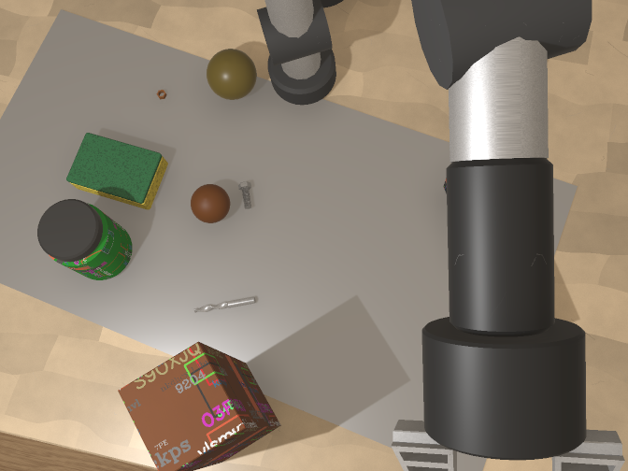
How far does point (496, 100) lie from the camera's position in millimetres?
296

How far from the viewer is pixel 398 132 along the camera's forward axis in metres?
0.776

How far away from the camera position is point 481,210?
0.987 feet

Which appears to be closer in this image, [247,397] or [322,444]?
[247,397]

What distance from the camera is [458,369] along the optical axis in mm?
299

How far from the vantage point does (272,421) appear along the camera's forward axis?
0.660 metres

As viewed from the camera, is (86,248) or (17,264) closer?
(86,248)

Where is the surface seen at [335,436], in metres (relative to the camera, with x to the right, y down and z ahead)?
(0.022, 0.205, 0.697)

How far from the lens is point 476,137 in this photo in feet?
0.990

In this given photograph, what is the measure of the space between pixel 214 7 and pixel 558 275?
0.511 meters

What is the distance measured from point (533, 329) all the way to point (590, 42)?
596mm

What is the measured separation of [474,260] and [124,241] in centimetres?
51.2

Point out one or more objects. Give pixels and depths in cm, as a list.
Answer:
- ball (231,74): 75.3 cm
- jar (84,239): 66.8 cm

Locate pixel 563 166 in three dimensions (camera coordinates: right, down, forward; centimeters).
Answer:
(27.5, -7.6, 75.1)

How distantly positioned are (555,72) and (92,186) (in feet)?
1.763

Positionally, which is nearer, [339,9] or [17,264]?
[17,264]

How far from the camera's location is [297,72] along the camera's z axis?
29.49 inches

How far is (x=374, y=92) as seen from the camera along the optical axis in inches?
31.21
